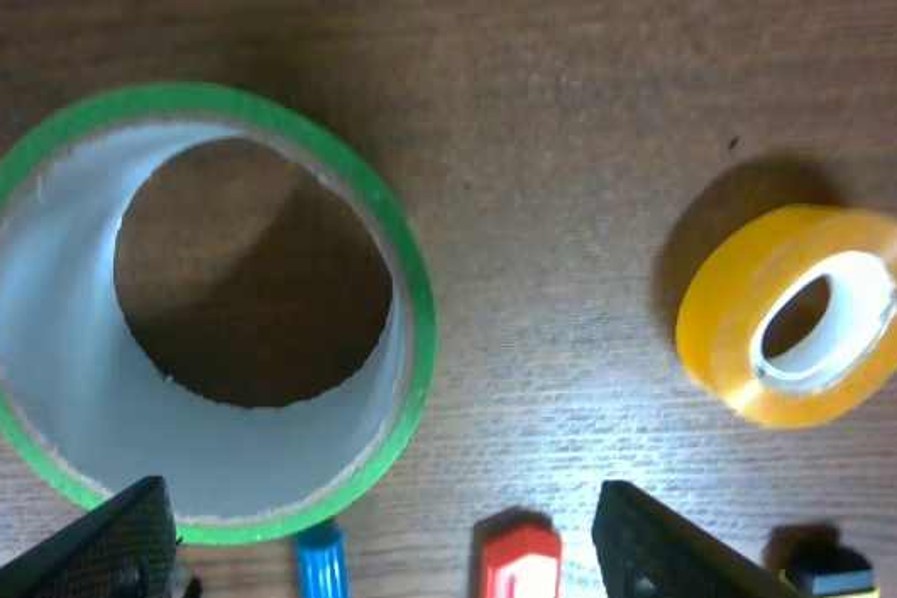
If this photo were mirrored left-to-right, would the smaller amber tape roll at (x=808, y=243) then appear to the left of the green tape roll at (x=66, y=383)?
(A) no (B) yes
B

If a bug swapped left and right in a detector, which object would it wrongly call the right one, the smaller amber tape roll at (x=808, y=243) or the green tape roll at (x=66, y=383)?
(A) the green tape roll (B) the smaller amber tape roll
A

